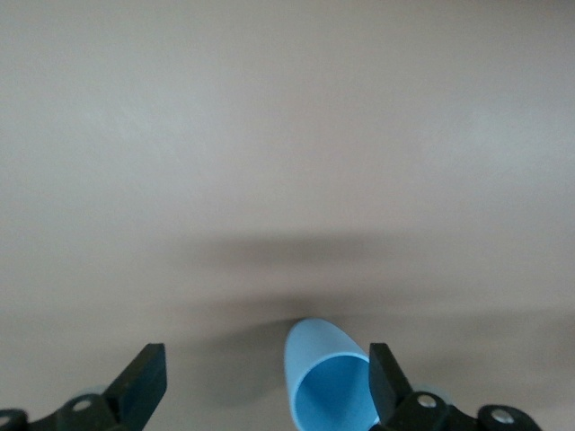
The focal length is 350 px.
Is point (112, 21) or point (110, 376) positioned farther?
point (110, 376)

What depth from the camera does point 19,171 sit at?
30.2 centimetres

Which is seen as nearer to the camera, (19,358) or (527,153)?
(19,358)

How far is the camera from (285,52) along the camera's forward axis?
1.033 ft

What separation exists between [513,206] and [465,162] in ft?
0.25

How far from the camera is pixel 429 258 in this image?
1.209 feet

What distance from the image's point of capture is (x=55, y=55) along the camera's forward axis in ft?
0.96

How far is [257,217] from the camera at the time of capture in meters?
0.34

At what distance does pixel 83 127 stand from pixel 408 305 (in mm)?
362

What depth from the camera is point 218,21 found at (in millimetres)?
303

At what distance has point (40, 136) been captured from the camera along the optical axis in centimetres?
30.0

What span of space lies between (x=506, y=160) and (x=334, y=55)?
211 mm

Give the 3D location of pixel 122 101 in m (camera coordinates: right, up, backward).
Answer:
(-0.148, 0.105, -0.306)

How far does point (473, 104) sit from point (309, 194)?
0.622 feet

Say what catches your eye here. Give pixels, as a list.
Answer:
- blue cup [325, 384]

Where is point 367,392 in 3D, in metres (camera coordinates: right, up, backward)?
(0.062, -0.139, -0.278)

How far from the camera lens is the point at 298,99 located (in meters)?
0.32
